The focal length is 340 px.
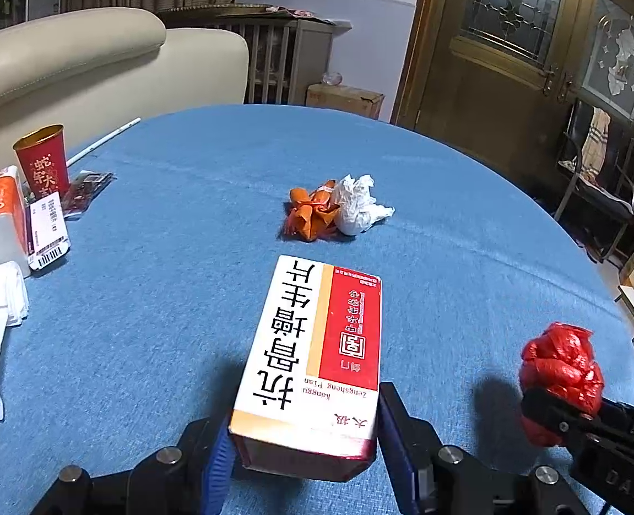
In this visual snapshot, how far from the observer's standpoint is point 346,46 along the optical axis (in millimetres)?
2234

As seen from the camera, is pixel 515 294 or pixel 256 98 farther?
pixel 256 98

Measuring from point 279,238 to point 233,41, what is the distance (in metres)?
0.776

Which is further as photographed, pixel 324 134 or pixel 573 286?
pixel 324 134

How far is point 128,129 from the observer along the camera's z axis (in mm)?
512

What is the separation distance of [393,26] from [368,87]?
55.1cm

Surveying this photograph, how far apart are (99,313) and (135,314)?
0.030 metres

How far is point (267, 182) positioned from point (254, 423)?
330mm

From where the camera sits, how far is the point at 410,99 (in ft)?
7.675

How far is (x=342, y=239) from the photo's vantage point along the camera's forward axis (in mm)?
316

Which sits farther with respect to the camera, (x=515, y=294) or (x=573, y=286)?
(x=573, y=286)

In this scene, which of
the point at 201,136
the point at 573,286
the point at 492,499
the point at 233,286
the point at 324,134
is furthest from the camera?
the point at 324,134

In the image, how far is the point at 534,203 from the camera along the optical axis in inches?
20.43

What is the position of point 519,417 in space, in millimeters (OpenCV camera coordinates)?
(146, 107, 188)

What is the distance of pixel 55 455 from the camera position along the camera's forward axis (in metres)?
0.123

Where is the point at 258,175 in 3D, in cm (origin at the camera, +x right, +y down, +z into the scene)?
(-7.0, -10.1, 39.9)

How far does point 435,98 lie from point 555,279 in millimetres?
2419

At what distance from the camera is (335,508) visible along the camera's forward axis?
5.33 inches

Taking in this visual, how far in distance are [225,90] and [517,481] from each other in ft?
3.083

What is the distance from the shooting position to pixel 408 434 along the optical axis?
7.9 cm

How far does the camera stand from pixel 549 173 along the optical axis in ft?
7.325

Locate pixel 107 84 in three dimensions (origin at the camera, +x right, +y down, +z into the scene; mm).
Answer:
(-368, -329, 467)

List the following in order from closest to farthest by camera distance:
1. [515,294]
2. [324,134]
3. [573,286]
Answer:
1. [515,294]
2. [573,286]
3. [324,134]
